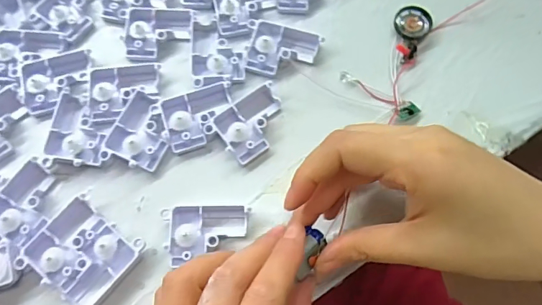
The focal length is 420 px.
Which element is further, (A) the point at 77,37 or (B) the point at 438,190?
(A) the point at 77,37

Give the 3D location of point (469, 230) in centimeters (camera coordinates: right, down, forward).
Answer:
(9.0, 3.5, 19.0)

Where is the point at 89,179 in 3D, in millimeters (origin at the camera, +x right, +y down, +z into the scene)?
(-116, 17, 267)

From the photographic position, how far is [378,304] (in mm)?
389

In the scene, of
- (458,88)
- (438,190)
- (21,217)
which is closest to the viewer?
(438,190)

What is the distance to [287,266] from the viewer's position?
0.642 ft

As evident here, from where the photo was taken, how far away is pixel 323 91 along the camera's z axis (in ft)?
0.94

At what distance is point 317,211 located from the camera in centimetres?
22.6

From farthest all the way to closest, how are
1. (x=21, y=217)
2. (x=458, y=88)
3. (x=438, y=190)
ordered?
1. (x=458, y=88)
2. (x=21, y=217)
3. (x=438, y=190)

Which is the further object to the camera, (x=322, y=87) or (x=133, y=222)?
(x=322, y=87)

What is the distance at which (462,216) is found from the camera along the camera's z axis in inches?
7.36

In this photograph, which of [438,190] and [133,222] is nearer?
[438,190]

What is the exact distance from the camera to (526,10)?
30.3 cm

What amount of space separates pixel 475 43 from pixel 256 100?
159mm

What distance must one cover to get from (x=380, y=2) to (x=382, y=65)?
0.180 feet

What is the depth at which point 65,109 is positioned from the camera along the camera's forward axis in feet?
0.91

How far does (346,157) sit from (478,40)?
0.559 ft

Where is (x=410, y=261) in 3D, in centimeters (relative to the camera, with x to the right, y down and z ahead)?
(6.9, 5.4, 20.6)

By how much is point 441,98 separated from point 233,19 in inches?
5.97

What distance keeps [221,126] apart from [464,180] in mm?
148

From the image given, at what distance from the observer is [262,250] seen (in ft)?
0.67

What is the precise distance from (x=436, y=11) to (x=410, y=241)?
0.18 meters

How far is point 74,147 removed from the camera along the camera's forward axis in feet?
0.85
